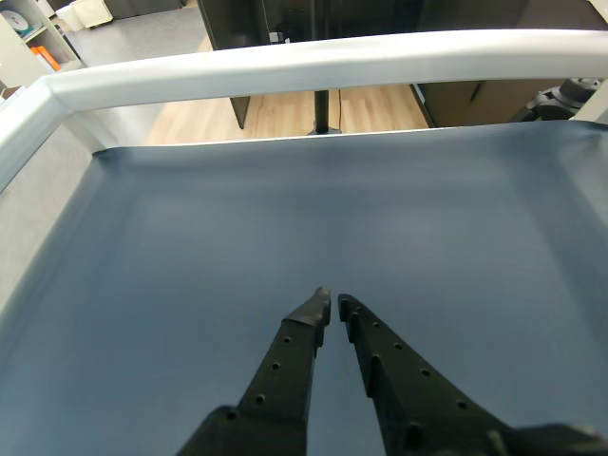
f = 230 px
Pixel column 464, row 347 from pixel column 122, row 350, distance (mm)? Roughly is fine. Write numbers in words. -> Two hundred ninety-four millimetres.
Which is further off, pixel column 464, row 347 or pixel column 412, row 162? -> Pixel column 412, row 162.
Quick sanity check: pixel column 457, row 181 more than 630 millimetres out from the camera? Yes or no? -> No.
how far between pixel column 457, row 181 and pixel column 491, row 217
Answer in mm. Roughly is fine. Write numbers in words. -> Fifty-two millimetres.
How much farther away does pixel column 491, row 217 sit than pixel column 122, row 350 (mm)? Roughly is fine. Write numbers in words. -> Thirty-three millimetres.
